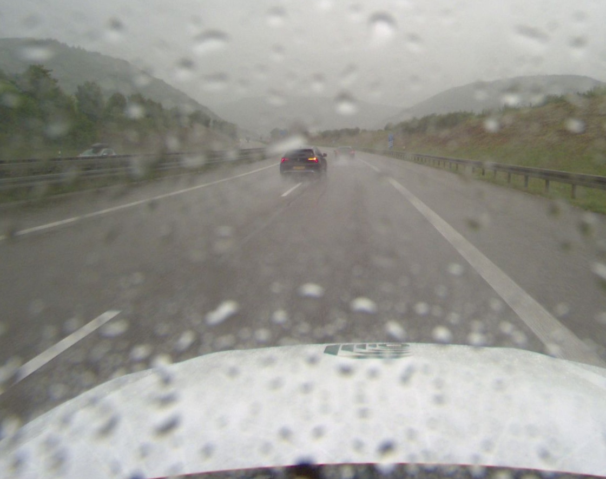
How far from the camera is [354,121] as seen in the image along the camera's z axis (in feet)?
246

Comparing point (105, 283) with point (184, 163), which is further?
point (184, 163)

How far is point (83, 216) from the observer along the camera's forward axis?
12991 mm

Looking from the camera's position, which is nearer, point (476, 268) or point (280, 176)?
point (476, 268)

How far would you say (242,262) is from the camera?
7.10m

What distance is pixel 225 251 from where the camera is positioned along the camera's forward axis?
7.94 m

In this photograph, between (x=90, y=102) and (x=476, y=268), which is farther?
(x=90, y=102)

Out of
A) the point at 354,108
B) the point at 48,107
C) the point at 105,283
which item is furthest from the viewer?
the point at 354,108

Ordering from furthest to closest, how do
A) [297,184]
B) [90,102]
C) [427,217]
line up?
1. [90,102]
2. [297,184]
3. [427,217]

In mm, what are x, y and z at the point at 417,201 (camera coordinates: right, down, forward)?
(3085, -992, 13689)

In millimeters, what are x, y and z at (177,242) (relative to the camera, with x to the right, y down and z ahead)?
(-1955, 1, 8863)

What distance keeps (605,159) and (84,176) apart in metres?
20.0

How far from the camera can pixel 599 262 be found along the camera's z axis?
633 cm

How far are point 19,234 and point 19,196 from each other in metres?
7.04

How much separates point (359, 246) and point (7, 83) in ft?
237

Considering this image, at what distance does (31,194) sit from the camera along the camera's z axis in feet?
58.0

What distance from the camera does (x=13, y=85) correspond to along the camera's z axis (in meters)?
66.7

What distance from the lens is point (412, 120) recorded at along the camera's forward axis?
73476 millimetres

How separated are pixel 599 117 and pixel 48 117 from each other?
58462 mm

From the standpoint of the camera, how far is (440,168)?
31.7m

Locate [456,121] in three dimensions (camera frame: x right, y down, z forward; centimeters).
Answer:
(2154, -1598, 6947)

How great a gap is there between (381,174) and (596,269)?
233ft

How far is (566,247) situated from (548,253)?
0.55m
